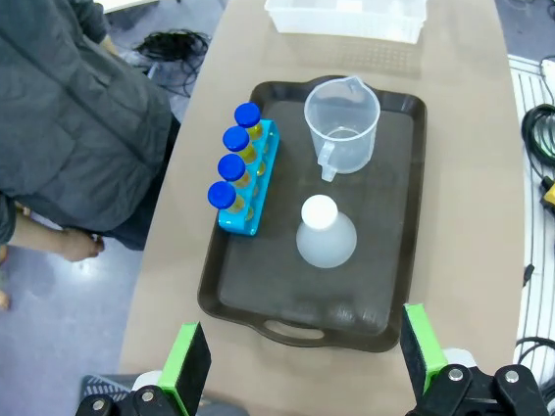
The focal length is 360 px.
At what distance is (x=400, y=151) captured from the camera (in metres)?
0.526

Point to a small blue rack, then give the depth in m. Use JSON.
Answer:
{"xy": [249, 198], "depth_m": 0.486}

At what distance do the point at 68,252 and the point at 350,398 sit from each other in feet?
1.991

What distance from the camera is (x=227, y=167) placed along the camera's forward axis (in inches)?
17.44

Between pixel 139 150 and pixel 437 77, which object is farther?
pixel 139 150

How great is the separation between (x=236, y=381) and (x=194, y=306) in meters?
0.130

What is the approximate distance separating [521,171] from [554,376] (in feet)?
1.304

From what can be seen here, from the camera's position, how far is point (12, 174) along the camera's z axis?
0.448 metres

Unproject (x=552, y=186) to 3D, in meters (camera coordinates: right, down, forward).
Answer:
(0.545, -0.050, 0.557)

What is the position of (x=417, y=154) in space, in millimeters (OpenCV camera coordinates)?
(208, -82, 501)

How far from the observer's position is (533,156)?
1.992ft

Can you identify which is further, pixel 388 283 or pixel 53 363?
pixel 53 363

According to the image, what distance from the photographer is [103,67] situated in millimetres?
531

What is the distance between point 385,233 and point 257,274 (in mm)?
194

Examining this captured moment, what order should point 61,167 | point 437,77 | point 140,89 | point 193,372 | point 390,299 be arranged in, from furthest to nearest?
point 140,89
point 437,77
point 61,167
point 390,299
point 193,372

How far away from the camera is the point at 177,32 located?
173.1 centimetres

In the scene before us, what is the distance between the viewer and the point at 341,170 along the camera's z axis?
1.700ft

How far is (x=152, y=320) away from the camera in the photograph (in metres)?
0.523
